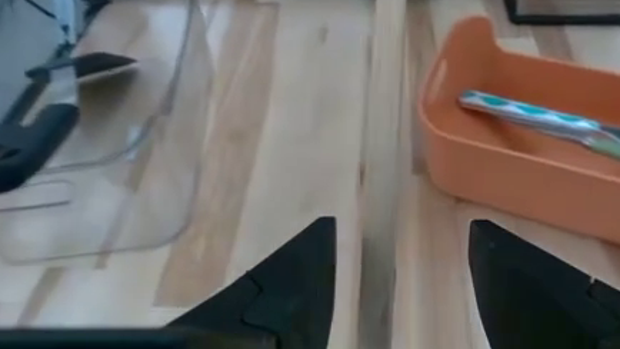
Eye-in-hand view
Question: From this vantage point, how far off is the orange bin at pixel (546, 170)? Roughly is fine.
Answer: about 11in

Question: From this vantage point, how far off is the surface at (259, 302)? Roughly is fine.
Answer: about 3in

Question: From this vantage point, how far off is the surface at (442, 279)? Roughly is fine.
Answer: about 12in

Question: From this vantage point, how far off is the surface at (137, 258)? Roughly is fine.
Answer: about 14in

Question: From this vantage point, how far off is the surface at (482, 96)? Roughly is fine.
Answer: about 15in

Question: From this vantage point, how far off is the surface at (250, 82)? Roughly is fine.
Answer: about 18in

